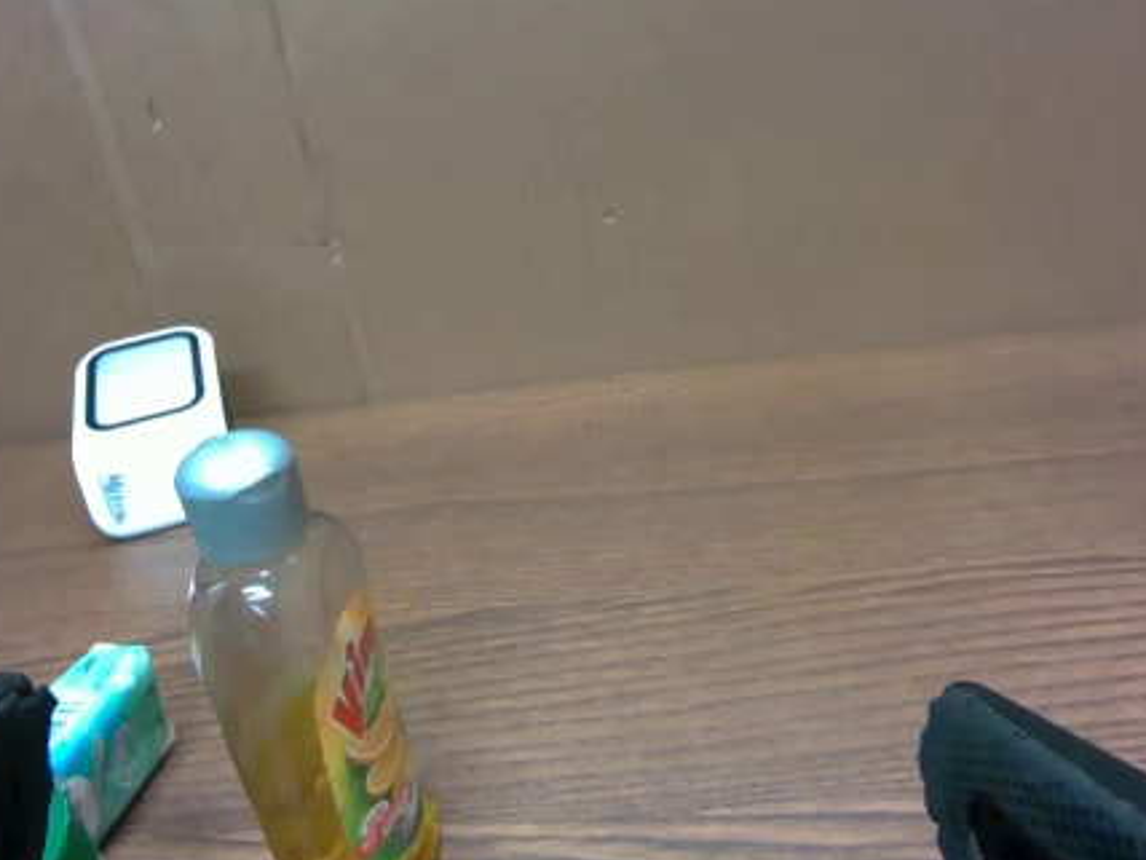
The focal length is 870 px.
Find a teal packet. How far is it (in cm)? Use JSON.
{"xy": [108, 740], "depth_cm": 32.0}
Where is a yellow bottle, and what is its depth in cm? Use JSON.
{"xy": [287, 647], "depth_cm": 23.0}
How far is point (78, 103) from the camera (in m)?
0.584
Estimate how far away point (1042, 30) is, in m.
0.522
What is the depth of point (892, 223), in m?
0.580
